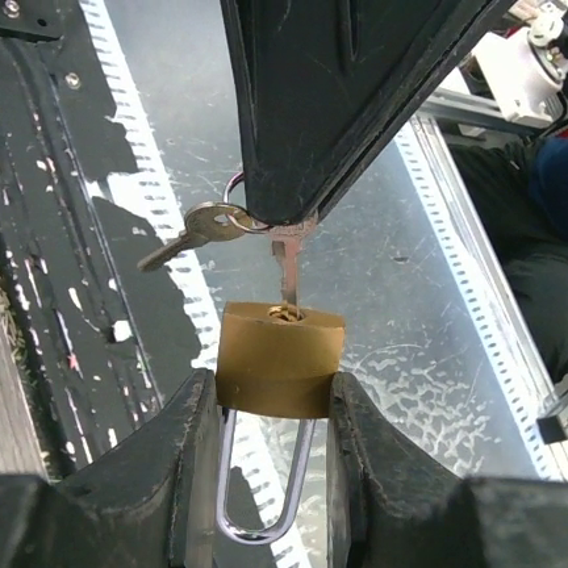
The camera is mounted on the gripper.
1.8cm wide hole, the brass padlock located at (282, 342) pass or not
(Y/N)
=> N
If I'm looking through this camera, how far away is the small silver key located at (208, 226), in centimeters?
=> 12.6
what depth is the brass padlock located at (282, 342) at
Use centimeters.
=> 13.5
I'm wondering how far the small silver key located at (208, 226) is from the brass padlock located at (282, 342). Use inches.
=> 1.3
